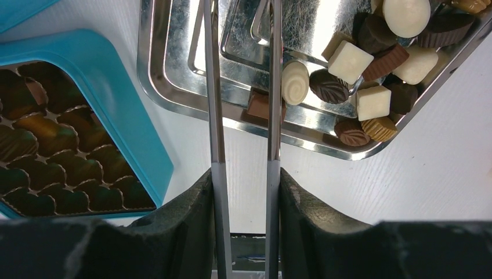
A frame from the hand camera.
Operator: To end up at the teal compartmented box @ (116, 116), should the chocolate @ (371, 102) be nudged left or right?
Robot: left
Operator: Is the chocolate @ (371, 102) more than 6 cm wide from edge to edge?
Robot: no
